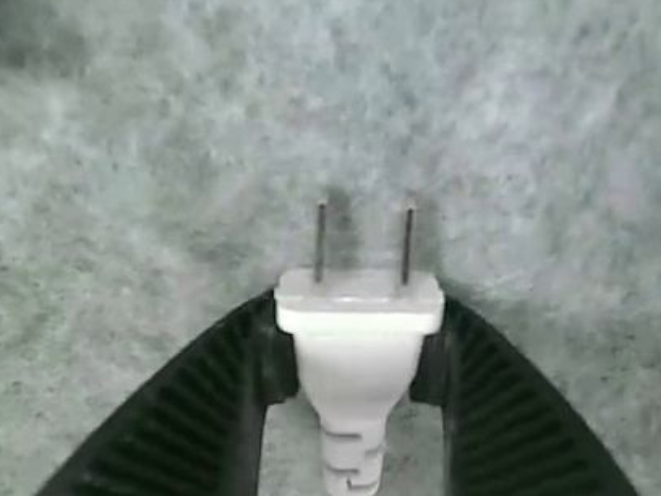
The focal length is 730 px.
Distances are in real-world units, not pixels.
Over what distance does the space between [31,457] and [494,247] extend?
92mm

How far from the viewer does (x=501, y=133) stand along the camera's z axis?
10.6 centimetres

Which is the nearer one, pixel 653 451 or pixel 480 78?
pixel 480 78

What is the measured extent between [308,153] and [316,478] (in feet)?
0.22

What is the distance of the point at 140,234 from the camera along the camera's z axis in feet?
0.38

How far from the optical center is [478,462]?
3.56 inches

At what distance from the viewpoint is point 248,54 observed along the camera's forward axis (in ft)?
0.34

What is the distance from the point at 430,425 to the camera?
134 millimetres

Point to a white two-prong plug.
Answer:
(357, 380)

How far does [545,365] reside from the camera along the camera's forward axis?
126 millimetres

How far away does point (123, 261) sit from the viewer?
12.0cm

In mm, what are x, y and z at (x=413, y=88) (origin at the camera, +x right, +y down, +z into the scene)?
(12, -23, 103)

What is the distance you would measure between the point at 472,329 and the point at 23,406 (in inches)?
3.15

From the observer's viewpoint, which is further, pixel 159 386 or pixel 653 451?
pixel 653 451

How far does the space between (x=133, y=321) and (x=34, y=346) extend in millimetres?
17

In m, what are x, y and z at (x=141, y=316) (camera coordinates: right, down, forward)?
(-0.031, 0.011, 0.125)

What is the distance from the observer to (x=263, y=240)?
0.382ft
